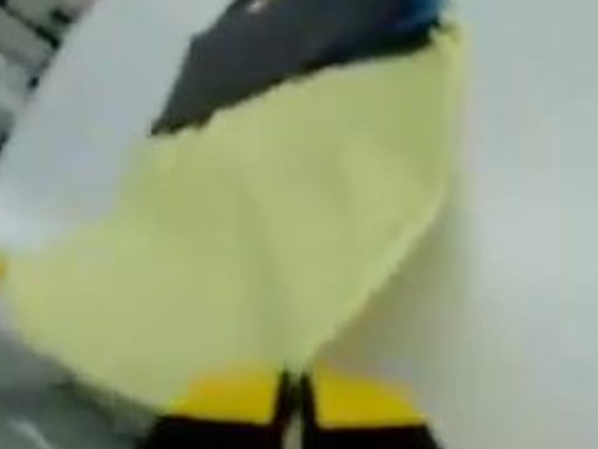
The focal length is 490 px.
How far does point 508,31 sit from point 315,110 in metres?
0.123

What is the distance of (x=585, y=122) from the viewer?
18.6 centimetres

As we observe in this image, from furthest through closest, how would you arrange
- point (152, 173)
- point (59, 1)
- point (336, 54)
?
point (59, 1), point (152, 173), point (336, 54)

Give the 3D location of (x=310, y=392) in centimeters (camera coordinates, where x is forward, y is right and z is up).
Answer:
(11.5, 0.3, -4.1)

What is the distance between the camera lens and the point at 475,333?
18.8cm

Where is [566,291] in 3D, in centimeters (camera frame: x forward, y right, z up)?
(16.7, 10.2, -2.9)

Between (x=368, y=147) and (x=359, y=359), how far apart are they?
0.334ft

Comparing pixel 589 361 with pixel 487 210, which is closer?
pixel 589 361

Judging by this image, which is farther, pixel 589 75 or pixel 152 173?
pixel 152 173

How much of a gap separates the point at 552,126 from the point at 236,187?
18.4cm

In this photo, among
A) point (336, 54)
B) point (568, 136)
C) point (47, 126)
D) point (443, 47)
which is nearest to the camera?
point (568, 136)

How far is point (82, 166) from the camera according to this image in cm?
66.3

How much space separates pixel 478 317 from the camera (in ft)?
0.626

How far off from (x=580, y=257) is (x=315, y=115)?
17.2 centimetres

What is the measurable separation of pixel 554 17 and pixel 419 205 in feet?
0.421

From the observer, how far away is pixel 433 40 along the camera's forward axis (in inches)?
10.14

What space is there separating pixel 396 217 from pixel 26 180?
965 millimetres

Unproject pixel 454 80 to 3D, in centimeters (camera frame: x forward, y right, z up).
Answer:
(23.5, 8.1, 7.2)

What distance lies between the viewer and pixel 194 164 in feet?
1.196

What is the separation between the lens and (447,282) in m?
0.207

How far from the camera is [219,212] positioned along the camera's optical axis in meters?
0.296

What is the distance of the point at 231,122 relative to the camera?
35.8 cm

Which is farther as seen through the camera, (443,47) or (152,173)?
(152,173)
